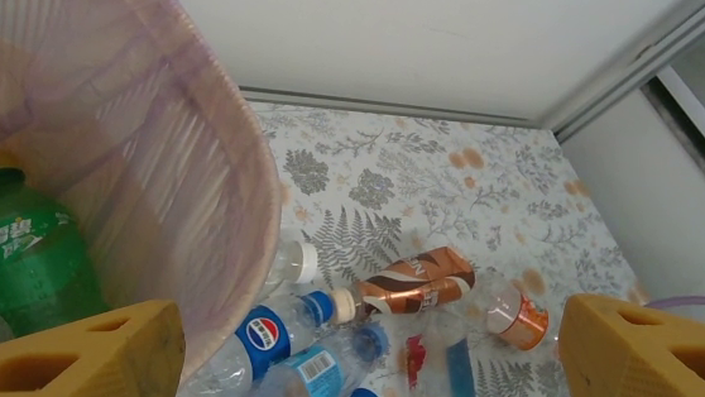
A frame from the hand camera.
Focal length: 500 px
What side-to-side motion aligns the claw with the translucent pink bag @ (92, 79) (centimeters)?
Answer: Left 14.2 centimetres.
Would the gripper have to move left or right to meet the green bottle?
Answer: Left.
how far is the translucent pink bag in front of gripper along the direction its pointing
Use centimeters.
Answer: 17.2 centimetres.
